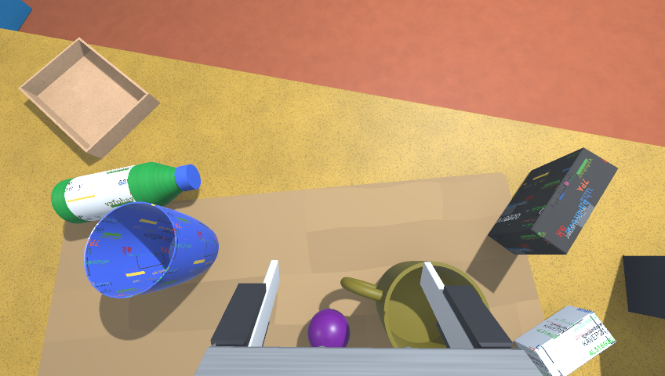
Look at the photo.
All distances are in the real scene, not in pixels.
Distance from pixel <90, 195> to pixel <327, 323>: 11.1 in
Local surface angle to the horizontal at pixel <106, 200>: 35°
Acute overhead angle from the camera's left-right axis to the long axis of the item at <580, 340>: 29°
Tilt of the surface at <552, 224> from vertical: 90°
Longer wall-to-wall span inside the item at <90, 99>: 5.9 in
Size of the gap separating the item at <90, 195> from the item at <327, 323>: 7.7 in
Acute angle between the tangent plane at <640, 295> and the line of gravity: 0°
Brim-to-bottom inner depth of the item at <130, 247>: 3.6 in
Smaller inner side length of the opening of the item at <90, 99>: 3.9 in
